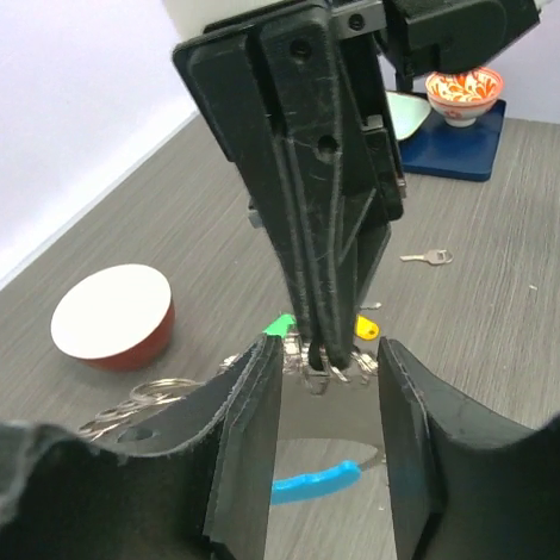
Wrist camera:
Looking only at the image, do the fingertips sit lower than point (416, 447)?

no

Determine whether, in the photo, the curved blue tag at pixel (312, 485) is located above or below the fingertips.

below

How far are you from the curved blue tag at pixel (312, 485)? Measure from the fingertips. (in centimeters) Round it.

approximately 14 cm

